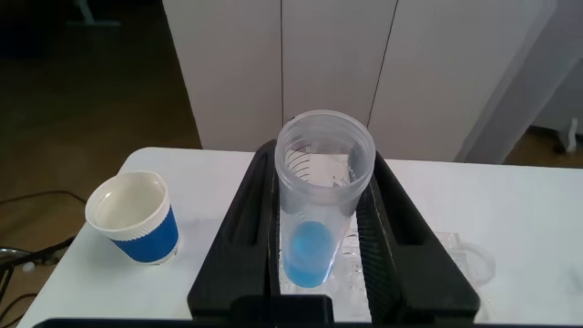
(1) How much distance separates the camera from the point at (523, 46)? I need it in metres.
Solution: Its depth is about 0.807 m.
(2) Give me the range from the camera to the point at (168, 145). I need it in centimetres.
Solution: About 161.1 cm from the camera.
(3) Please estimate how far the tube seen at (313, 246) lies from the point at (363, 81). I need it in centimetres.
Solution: Roughly 118.6 cm.
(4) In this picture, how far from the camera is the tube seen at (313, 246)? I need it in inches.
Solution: 4.5 in.
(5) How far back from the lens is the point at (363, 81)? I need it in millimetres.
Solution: About 1202 mm.
